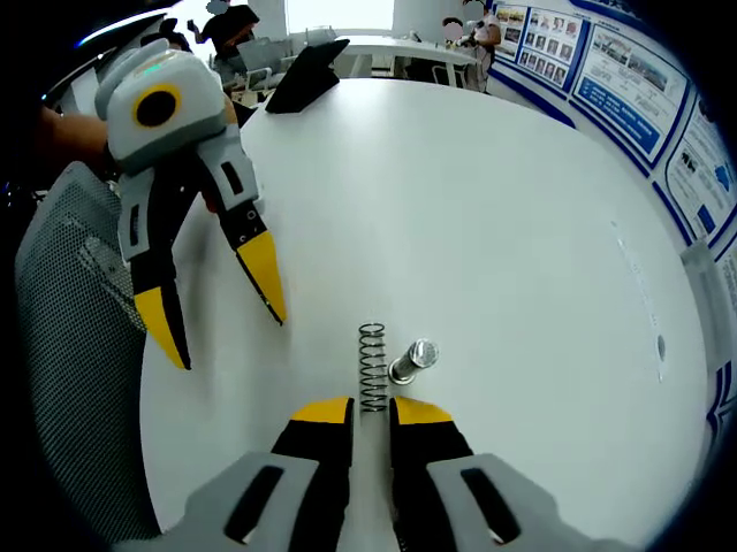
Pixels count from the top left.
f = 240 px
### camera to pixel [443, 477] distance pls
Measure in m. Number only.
0.048

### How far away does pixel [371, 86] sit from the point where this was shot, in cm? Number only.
39.9

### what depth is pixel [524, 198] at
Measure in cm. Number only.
23.1

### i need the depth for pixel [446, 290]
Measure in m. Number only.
0.170

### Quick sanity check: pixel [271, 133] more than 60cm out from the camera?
No

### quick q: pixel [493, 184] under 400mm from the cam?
Yes

